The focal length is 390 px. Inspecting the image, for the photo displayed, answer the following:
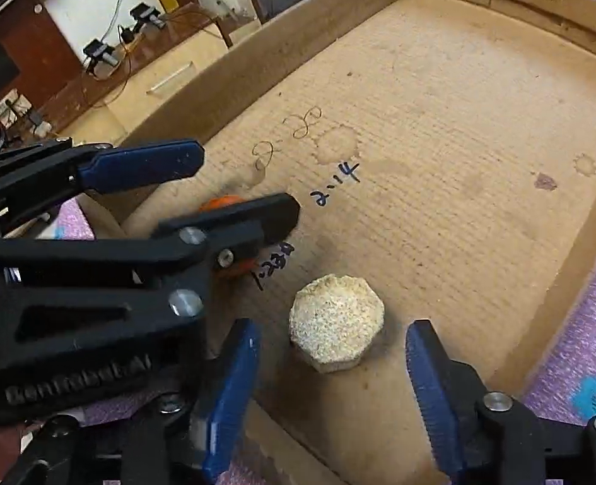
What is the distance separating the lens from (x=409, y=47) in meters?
0.218

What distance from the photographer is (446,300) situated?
0.140m

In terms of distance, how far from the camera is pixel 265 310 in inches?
6.25

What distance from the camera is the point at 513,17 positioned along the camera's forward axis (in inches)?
8.50

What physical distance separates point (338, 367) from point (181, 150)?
0.114m

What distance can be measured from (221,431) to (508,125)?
18.5 cm

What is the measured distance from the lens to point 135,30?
60.32 inches

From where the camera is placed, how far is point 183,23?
152.4cm

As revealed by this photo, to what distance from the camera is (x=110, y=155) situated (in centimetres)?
14.5

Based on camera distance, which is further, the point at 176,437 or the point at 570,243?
the point at 570,243

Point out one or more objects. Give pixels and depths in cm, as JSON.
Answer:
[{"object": "tray floor", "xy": [446, 148], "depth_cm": 17.3}]

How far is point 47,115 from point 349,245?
1871 millimetres

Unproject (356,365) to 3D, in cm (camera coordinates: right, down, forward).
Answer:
(2.1, 4.6, 13.8)

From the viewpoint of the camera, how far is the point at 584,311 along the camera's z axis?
0.398ft

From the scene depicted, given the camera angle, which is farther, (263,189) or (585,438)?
(263,189)

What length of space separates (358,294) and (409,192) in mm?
62

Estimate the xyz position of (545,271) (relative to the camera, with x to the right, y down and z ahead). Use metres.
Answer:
(0.099, 0.013, 0.134)
